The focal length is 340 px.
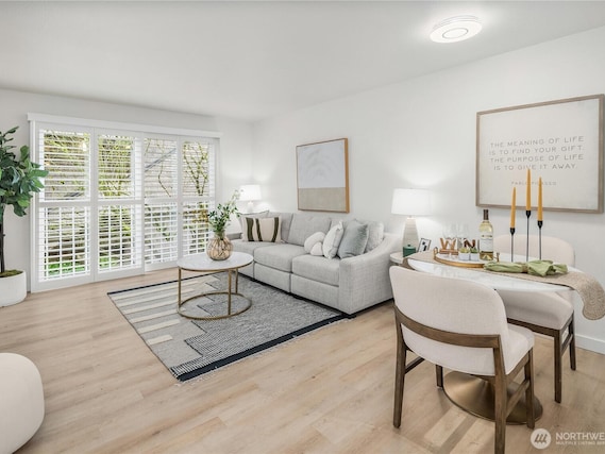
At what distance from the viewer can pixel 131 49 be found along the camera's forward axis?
2.85m

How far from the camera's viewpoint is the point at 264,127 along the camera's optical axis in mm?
5929

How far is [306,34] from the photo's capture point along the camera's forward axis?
266 cm

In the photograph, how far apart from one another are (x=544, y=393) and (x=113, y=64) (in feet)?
14.3

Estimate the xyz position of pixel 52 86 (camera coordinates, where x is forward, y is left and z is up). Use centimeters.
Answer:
(380, 293, 164)

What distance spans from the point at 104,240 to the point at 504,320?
15.5ft

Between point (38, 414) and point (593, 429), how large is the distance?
2906mm

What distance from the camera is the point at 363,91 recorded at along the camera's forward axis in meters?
4.25

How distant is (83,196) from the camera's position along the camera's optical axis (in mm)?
4348

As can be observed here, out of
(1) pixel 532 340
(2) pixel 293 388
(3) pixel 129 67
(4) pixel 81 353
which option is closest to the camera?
(1) pixel 532 340

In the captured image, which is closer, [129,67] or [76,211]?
[129,67]

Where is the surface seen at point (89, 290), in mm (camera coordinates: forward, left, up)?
(4120, 2689, -806)

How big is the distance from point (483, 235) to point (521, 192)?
46.8 inches

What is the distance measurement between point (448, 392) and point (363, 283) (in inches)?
54.7

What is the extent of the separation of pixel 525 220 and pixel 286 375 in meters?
2.44

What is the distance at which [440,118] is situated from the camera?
3561 mm

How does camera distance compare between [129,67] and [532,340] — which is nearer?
[532,340]

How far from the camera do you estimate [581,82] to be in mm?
2728

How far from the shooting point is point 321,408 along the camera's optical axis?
1.96m

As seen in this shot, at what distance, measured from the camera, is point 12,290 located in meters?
3.57

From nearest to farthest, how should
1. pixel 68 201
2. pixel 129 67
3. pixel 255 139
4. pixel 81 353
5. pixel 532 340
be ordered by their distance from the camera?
pixel 532 340
pixel 81 353
pixel 129 67
pixel 68 201
pixel 255 139

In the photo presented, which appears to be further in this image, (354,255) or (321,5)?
(354,255)

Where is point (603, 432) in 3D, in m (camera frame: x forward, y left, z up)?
(1.82, -1.56, -1.07)
